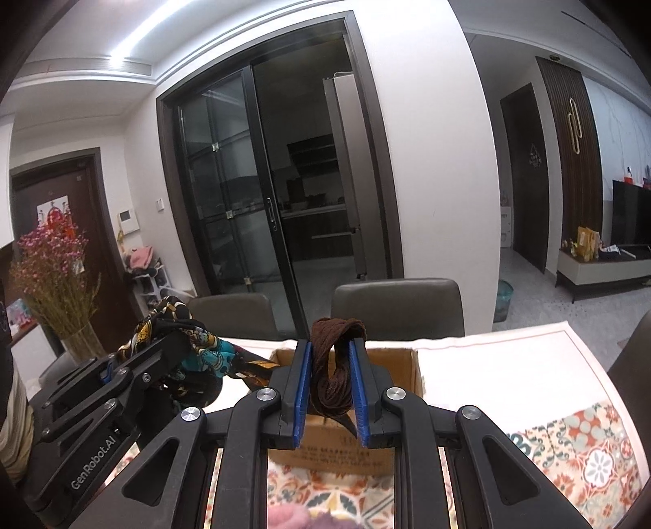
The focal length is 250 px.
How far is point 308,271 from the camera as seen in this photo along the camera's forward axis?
3355 mm

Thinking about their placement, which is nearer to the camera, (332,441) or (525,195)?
(332,441)

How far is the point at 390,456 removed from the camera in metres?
0.252

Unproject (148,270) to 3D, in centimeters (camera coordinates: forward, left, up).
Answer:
(162.4, 144.2, 8.0)

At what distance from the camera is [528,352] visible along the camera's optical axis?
429 millimetres

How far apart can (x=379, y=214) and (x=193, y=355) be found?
4.781 feet

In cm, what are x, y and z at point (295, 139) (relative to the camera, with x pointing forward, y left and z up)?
(313.0, 48.5, 199.5)

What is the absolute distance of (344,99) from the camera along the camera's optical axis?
1.238 metres

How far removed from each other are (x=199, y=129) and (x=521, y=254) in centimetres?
373.5

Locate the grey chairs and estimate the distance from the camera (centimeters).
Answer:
(399, 305), 66.2 centimeters

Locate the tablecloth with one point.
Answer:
(529, 366)

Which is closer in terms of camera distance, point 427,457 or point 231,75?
point 427,457

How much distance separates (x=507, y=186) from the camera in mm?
2621

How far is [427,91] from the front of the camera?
3.091 ft

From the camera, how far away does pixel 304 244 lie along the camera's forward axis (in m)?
3.548

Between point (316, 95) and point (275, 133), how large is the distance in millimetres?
853

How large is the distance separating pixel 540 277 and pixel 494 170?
179.9 cm

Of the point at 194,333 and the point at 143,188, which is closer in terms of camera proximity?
the point at 194,333

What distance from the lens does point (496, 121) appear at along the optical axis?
229.5 centimetres
